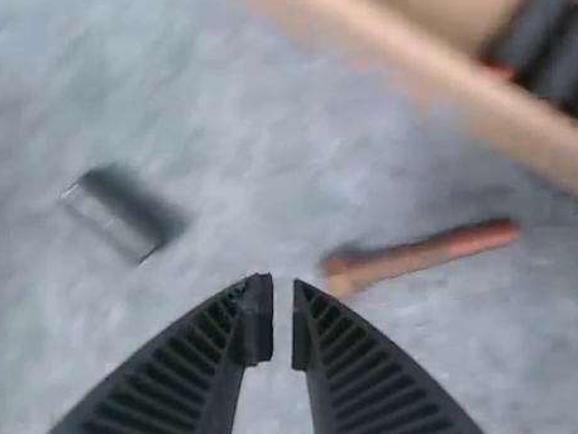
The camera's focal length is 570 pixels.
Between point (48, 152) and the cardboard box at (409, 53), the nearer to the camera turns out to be the cardboard box at (409, 53).
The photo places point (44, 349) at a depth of 0.220 metres.
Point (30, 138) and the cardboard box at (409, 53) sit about 0.140 metres from each other.
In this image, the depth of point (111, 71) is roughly 0.205 metres.
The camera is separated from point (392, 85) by 0.201 metres.
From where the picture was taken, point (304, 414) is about 0.224 metres away.
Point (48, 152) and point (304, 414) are 0.136 metres apart.
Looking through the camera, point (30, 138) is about 0.208 metres away.
